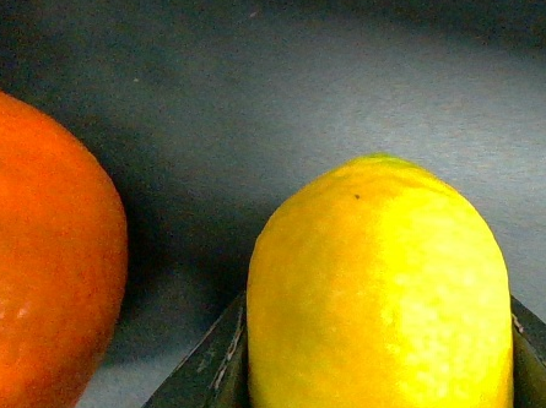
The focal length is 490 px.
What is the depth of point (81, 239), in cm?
8.6
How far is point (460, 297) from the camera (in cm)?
7.3
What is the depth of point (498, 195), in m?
0.14
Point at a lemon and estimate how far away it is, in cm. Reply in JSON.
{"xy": [378, 303], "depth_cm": 7.1}
